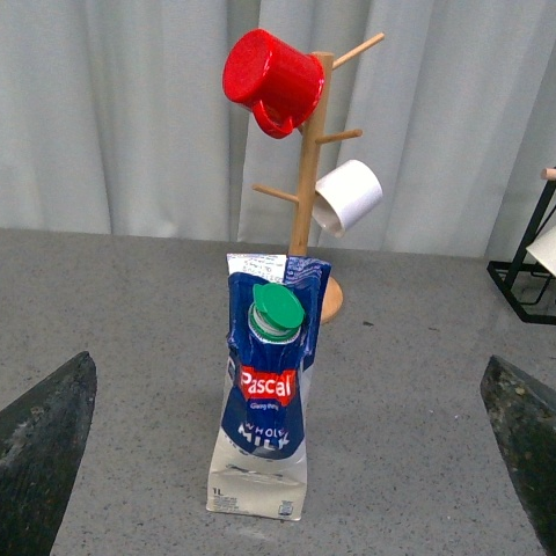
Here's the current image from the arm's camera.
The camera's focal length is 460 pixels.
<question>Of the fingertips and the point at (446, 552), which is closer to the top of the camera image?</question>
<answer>the fingertips</answer>
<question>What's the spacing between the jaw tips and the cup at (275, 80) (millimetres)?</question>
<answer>363 millimetres</answer>
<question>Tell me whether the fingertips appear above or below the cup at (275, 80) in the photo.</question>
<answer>below</answer>
